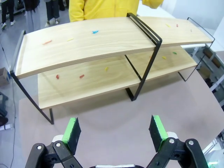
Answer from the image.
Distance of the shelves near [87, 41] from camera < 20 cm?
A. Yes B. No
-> B
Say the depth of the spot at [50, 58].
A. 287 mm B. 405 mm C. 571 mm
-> A
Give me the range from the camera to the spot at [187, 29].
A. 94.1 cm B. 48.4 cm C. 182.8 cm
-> B
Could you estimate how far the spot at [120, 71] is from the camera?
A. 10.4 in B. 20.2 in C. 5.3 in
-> B
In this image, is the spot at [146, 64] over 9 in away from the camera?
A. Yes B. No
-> A
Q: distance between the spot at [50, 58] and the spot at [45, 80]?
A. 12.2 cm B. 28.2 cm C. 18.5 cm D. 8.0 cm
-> C
